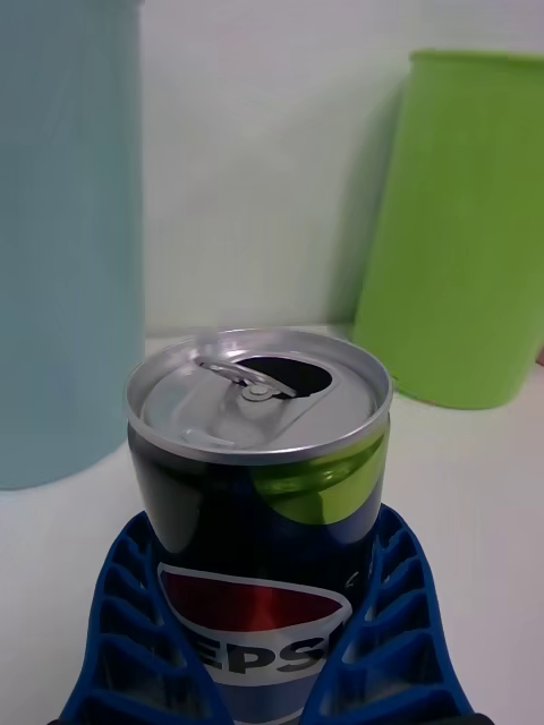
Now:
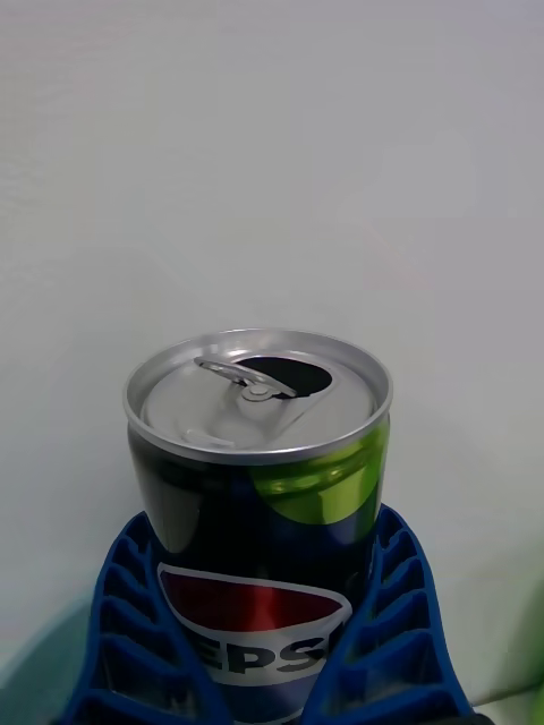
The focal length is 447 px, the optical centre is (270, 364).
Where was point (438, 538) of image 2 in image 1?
[238, 49]
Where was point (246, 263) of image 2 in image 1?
out of view
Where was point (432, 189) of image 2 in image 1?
out of view
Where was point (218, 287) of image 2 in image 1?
out of view
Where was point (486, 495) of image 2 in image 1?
out of view
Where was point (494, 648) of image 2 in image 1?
[318, 240]
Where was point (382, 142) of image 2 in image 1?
out of view
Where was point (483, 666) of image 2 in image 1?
[310, 265]
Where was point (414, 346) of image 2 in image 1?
out of view
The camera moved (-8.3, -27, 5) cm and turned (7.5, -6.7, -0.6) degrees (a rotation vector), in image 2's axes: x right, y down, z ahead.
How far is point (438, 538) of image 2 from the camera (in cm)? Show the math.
Match in image 1: (238, 49)
Lens distortion: small
Without the rotation = (238, 49) rotated by (-7.5, 6.7, 0.6) degrees = (294, 130)
Shift in y = 130 - 538 = -408 px
Pixels from centre = 130 - 364 = -234 px
Depth = (focal length · move down - pixels from centre · move ahead) / shift = (447 · (-27) - (-234) · 5) / (-408) = (-12069 - (-1170)) / (-408) = -10899 / (-408) = 26.7 cm
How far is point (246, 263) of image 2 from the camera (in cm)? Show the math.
Match in image 1: out of view, so can't triangulate
Estimated depth ≈ 17.0 cm
